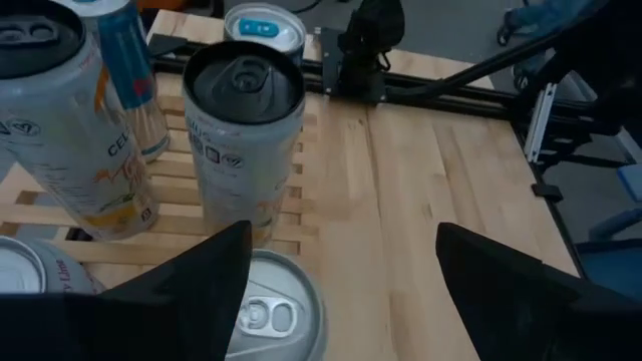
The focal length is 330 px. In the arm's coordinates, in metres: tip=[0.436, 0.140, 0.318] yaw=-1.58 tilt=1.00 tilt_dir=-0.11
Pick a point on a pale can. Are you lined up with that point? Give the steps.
Pale can: pixel (38, 269)
Where the gripper would land if lowered straight down: below the image
Gap right in the image ≈ -0.114 m
Gap up in the image ≈ -0.003 m
Image right, in the arm's axes = (cos(yaw), sin(yaw)) = (cos(-1.58), sin(-1.58)) = (-0.009, -1.000)
Image up, in the arm's axes = (-sin(yaw), cos(yaw)) = (1.000, -0.009)
Move = gap right * image right + gap up * image up = -0.114 * (-0.009, -1.000) + (-0.003) * (1.000, -0.009) = (-0.002, 0.114) m
New position = tip + move = (0.436, 0.140) + (-0.002, 0.114) = (0.434, 0.254) m
Distance to move = sqrt((-0.002)^2 + 0.114^2) = 0.114 m
Lined up (within 0.02 m)? 0.114 >= 0.02, so no
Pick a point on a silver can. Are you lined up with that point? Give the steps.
Silver can: pixel (279, 332)
Where the gripper would land if lowered straight down: below the image
Gap right in the image ≈ -0.022 m
Gap up in the image ≈ -0.022 m, after correcting for the viewing angle (in raw pixels, the point is above the landing spot)
Image right, in the arm's axes = (cos(yaw), sin(yaw)) = (cos(-1.58), sin(-1.58)) = (-0.009, -1.000)
Image up, in the arm's axes = (-sin(yaw), cos(yaw)) = (1.000, -0.009)
Move = gap right * image right + gap up * image up = -0.022 * (-0.009, -1.000) + (-0.022) * (1.000, -0.009) = (-0.022, 0.022) m
New position = tip + move = (0.436, 0.140) + (-0.022, 0.022) = (0.414, 0.162) m
Distance to move = sqrt((-0.022)^2 + 0.022^2) = 0.031 m
Lined up (within 0.02 m)? 0.031 >= 0.02, so no
